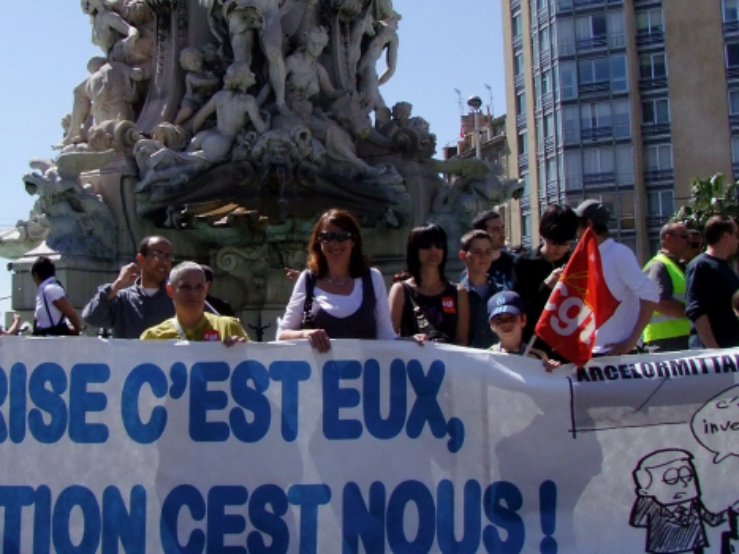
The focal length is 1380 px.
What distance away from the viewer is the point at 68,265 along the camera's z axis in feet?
47.6

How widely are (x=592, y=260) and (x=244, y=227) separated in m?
8.31

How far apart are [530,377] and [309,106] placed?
10067 millimetres

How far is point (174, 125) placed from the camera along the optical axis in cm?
1560

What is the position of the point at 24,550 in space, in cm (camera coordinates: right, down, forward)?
(-151, 120, 605)

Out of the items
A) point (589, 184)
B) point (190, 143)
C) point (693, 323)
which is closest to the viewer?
point (693, 323)

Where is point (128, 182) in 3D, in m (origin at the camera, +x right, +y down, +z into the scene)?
(-2.69, -1.05, 15.27)

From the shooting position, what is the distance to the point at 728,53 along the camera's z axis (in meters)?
61.9

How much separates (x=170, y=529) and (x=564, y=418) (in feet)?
6.03

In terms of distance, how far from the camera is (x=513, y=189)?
667 inches

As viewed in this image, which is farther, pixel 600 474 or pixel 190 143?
pixel 190 143

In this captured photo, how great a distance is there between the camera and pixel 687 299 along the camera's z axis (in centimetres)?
819

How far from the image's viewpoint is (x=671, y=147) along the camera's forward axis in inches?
2451

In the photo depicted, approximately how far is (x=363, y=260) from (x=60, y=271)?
27.0 feet

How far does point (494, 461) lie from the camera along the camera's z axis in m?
6.32

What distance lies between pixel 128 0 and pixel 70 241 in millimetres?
3622

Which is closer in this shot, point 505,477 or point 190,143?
point 505,477

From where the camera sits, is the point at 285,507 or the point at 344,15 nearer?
the point at 285,507

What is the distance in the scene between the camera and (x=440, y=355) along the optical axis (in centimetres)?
647

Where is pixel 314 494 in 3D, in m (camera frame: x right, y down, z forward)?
(-0.25, 0.97, 6.21)

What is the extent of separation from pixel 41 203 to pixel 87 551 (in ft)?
30.5

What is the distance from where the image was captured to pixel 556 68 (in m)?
64.2

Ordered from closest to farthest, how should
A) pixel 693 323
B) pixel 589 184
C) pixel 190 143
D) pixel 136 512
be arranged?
pixel 136 512, pixel 693 323, pixel 190 143, pixel 589 184
